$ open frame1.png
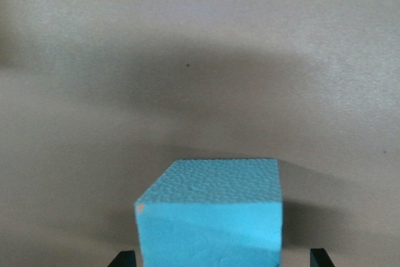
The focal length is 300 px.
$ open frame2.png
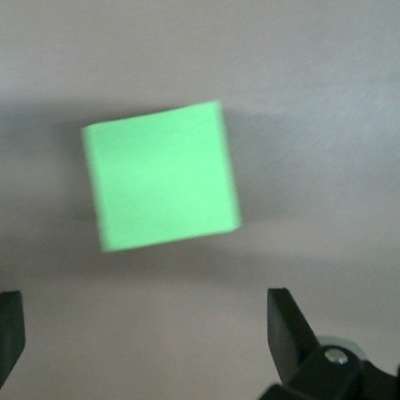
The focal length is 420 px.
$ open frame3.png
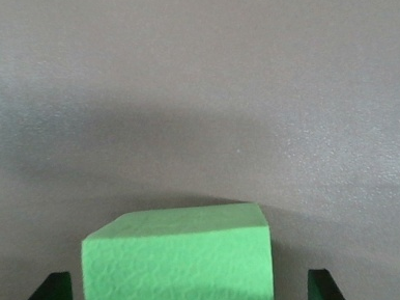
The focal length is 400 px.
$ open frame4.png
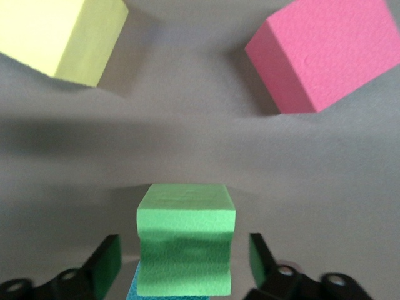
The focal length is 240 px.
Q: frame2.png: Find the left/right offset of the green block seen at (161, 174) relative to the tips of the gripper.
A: right: 0.5 centimeters
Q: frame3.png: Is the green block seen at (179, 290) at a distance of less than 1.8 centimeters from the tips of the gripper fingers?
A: no
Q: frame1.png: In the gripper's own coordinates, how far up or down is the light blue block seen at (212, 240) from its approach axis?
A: up: 2.9 centimeters
